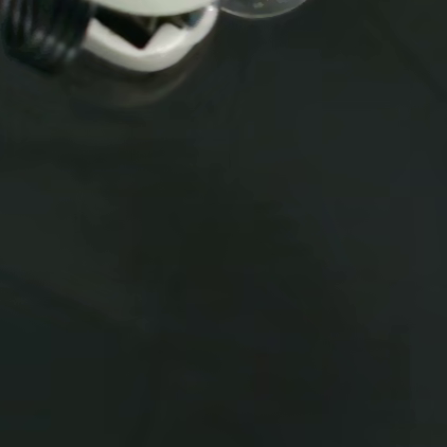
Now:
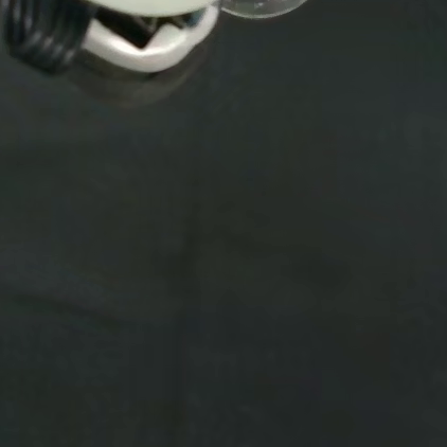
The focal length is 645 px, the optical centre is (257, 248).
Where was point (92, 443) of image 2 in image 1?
[62, 440]
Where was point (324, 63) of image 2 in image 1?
[330, 121]
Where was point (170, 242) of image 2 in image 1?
[167, 258]
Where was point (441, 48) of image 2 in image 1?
[427, 132]
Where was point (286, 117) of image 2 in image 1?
[289, 163]
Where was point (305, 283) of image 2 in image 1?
[278, 323]
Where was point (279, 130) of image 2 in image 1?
[280, 174]
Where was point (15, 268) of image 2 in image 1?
[23, 252]
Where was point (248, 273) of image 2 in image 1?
[230, 303]
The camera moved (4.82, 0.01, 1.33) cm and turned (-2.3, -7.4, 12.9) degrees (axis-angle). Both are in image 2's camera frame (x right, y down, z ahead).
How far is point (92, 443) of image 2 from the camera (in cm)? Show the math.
Match in image 1: (62, 440)
Lens distortion: small
Without the rotation = (62, 440) rotated by (2.3, 7.4, -12.9) degrees = (194, 436)
Shift in x = 194 - 92 = 102 px
Pixels from centre = 194 - 257 = -63 px
Depth = (focal length * move right - pixels from centre * move ahead) / shift = (645 * 4.82 - (-63) * 1.33) / 102 = (3108.9 - (-83.79)) / 102 = 3192.69 / 102 = 31.3 cm
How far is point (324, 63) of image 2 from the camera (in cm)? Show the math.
Match in image 1: (330, 121)
Lens distortion: small
Without the rotation = (330, 121) rotated by (2.3, 7.4, -12.9) degrees = (382, 68)
Shift in x = 382 - 324 = 58 px
Pixels from centre = 382 - 257 = 125 px
Depth = (focal length * move right - pixels from centre * move ahead) / shift = (645 * 4.82 - 125 * 1.33) / 58 = (3108.9 - 166.25) / 58 = 2942.65 / 58 = 50.7 cm
